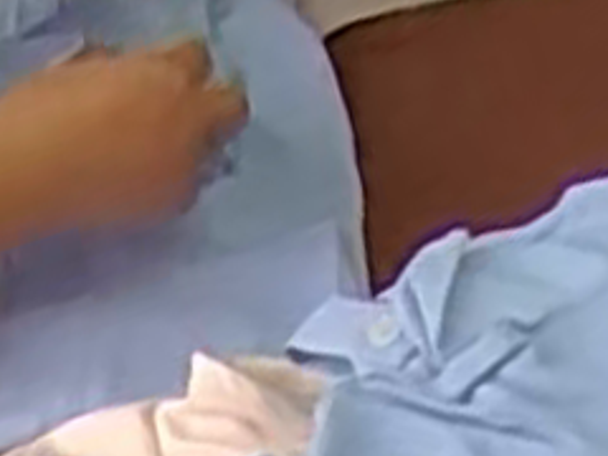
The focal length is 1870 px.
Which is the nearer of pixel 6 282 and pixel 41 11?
pixel 6 282

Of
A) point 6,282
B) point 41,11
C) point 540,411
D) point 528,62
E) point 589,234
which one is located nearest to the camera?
point 540,411

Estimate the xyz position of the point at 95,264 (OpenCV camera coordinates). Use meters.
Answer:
(-0.087, 0.015, 0.776)

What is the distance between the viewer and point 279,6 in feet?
3.703

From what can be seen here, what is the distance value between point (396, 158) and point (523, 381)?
55.6 centimetres

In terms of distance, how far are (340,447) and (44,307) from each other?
0.309 m

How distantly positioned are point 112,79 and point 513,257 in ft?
0.786

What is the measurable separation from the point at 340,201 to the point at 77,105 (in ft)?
0.485

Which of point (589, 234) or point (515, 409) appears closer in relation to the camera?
point (515, 409)

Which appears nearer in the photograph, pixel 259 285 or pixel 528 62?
pixel 259 285

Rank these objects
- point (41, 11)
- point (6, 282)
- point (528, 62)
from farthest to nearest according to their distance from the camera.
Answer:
point (528, 62), point (41, 11), point (6, 282)

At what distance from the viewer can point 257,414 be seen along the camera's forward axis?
55.5 centimetres

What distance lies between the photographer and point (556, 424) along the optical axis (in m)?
0.493

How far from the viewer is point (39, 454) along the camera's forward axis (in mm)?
576

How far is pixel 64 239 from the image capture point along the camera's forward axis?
766 mm

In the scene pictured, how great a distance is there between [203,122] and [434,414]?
12.16 inches

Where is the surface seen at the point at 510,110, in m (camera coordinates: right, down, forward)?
(0.120, -0.069, 1.090)

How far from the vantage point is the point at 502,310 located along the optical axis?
0.526 metres

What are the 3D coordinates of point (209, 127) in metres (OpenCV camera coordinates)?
(-0.040, -0.042, 0.784)

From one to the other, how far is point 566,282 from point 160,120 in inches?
10.35

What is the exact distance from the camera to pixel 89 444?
1.884 ft

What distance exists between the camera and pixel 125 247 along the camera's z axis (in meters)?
0.783

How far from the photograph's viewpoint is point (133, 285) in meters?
0.789
